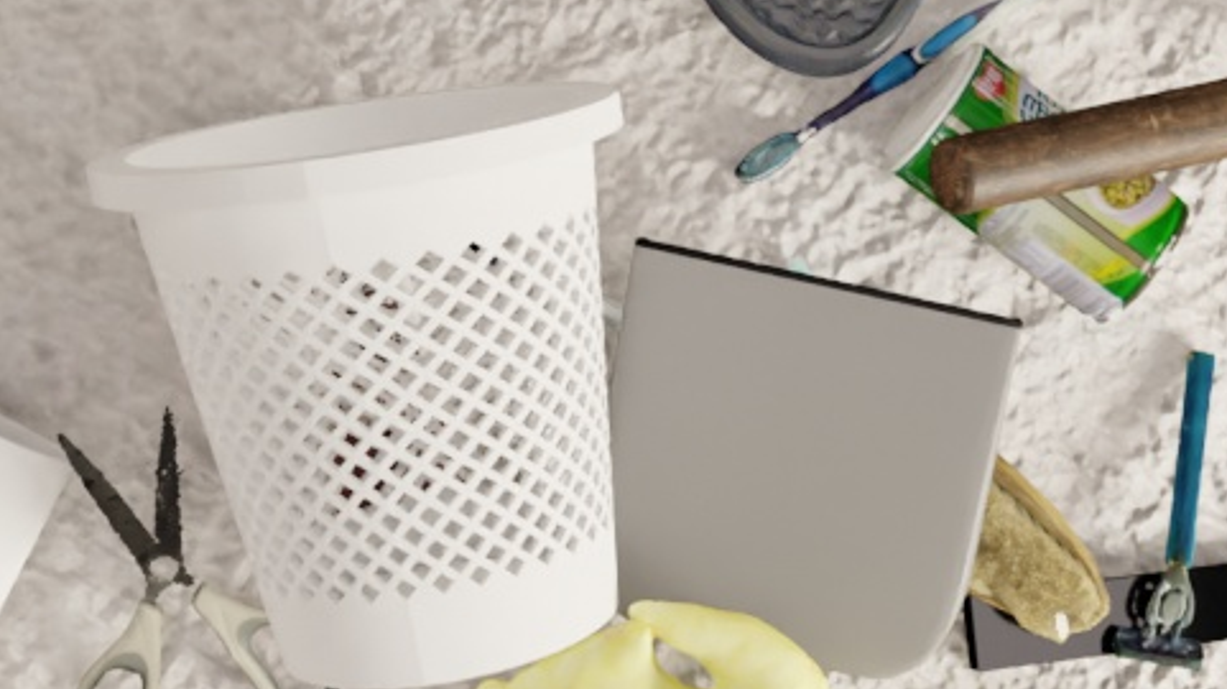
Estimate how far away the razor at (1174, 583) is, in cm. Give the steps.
Edges: (1193, 351), (1181, 666)
True size across the view ≈ 14.2 cm
Apparent size = √((1193 − 1181)² + (666 − 351)²) = 315 px
Focal length ≈ 2340 px
Distance from the camera = focal length × true size / apparent size = 2340 × 14.2 / 315 = 105.5 cm
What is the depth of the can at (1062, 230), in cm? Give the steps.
Edges: (922, 96), (1157, 267)
True size across the view ≈ 12.5 cm
Apparent size = √((1157 − 922)² + (267 − 96)²) = 291 px
Distance from the camera = focal length × true size / apparent size = 2340 × 12.5 / 291 = 100.5 cm
